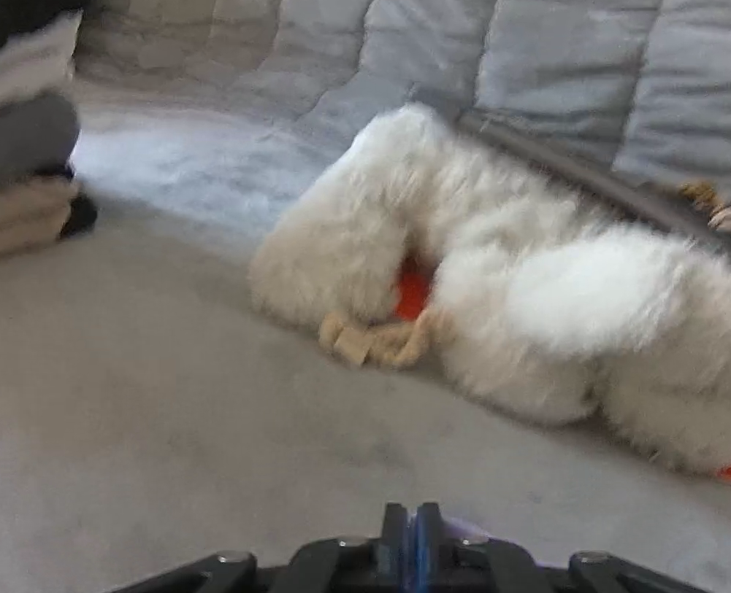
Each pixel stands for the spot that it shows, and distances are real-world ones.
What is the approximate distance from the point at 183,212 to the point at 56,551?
0.261m

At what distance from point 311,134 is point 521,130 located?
27.0 cm

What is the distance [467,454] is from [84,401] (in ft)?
0.496

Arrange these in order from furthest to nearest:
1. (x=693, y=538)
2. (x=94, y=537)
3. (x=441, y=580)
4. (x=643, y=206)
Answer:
(x=643, y=206), (x=693, y=538), (x=94, y=537), (x=441, y=580)

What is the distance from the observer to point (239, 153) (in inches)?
18.01

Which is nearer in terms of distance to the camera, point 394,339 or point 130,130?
point 394,339

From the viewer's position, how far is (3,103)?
241 millimetres

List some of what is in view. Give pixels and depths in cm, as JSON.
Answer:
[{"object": "white plush dog", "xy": [526, 296], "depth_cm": 21.4}, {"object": "grey quilt", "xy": [635, 19], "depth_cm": 35.6}]

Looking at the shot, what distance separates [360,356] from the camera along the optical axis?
23.5 cm

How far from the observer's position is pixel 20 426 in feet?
0.562

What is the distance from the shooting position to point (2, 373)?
0.637 feet

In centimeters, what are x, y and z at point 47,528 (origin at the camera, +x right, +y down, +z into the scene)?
(-10.1, 6.7, 13.7)

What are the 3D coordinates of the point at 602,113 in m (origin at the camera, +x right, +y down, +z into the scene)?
(0.183, -0.153, 0.390)

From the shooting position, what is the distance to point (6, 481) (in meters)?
0.149

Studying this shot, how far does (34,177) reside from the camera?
0.909ft

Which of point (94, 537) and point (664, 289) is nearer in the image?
point (94, 537)

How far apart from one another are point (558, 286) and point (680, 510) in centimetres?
10.8

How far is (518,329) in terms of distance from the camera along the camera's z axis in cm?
21.2
